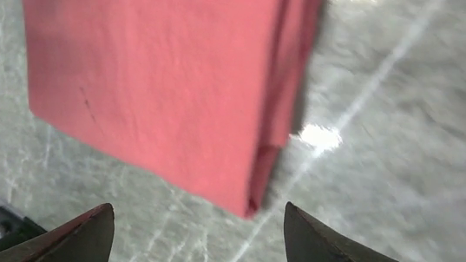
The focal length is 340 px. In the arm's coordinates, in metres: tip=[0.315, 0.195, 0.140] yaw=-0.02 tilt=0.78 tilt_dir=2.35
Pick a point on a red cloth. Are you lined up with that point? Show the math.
Red cloth: pixel (168, 65)
Going straight down, the gripper lands at: (304, 145)
Offset right in the picture ≈ -0.102 m
Offset up in the picture ≈ 0.053 m
Picture right, in the arm's axes = (cos(yaw), sin(yaw)) = (cos(-0.02), sin(-0.02)) = (1.000, -0.020)
Picture up, in the arm's axes = (-sin(yaw), cos(yaw)) = (0.020, 1.000)
Move = offset right · picture right + offset up · picture up = -0.102 · (1.000, -0.020) + 0.053 · (0.020, 1.000) = (-0.101, 0.055) m
New position = tip + move = (0.315, 0.195) + (-0.101, 0.055) = (0.214, 0.250) m
Length of the move = √((-0.101)² + 0.055²) = 0.115 m
Lined up (within 0.02 m)? 0.115 ≥ 0.02, so no
